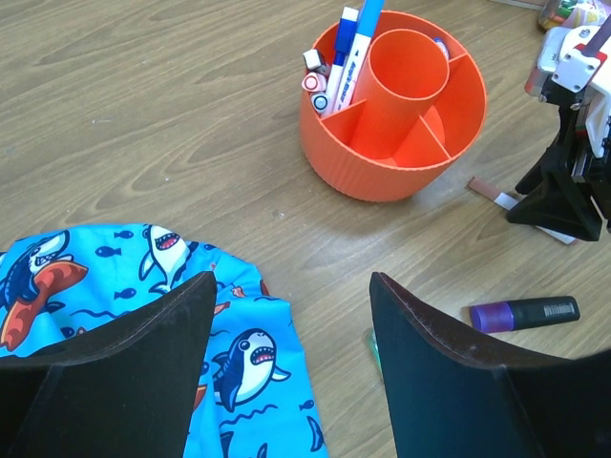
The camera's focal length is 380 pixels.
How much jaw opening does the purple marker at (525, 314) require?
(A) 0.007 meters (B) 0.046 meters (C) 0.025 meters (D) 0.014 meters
(C)
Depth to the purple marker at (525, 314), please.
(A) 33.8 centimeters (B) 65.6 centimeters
(A)
